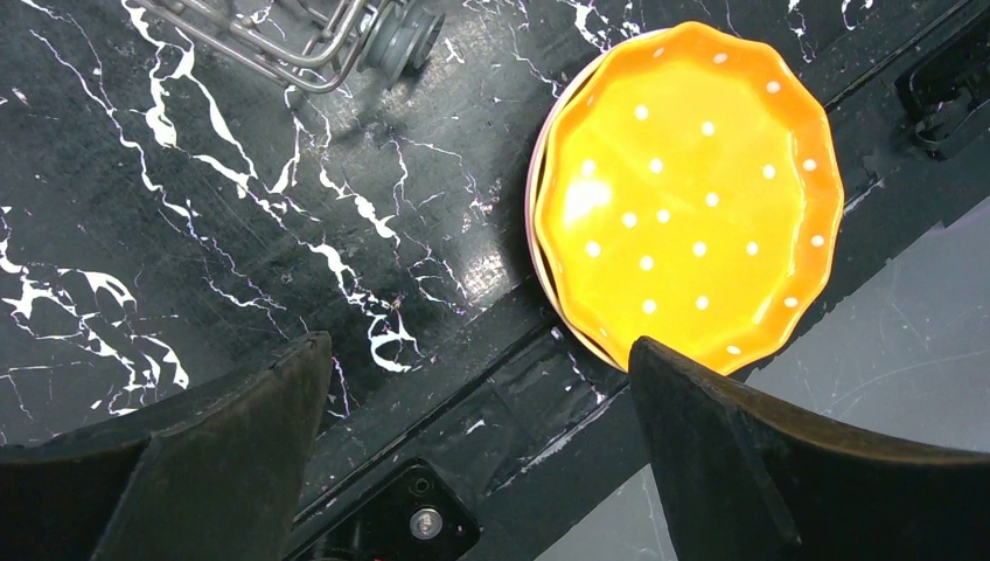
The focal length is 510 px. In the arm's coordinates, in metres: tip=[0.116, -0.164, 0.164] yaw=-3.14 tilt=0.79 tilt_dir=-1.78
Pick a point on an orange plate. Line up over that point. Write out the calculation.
Orange plate: pixel (689, 193)
Going straight down, the gripper lands at: (428, 287)
Gap right in the image ≈ 0.148 m
Gap up in the image ≈ 0.056 m
Image right, in the arm's axes = (cos(yaw), sin(yaw)) = (cos(-3.14), sin(-3.14)) = (-1.000, -0.002)
Image up, in the arm's axes = (-sin(yaw), cos(yaw)) = (0.002, -1.000)
Move = gap right × image right + gap up × image up = 0.148 × (-1.000, -0.002) + 0.056 × (0.002, -1.000) = (-0.148, -0.056) m
Goal = tip + move = (0.116, -0.164) + (-0.148, -0.056) = (-0.032, -0.220) m
Length of the move = √((-0.148)² + (-0.056)²) = 0.158 m
Lined up before the move (within 0.02 m)? 0.158 ≥ 0.02, so no
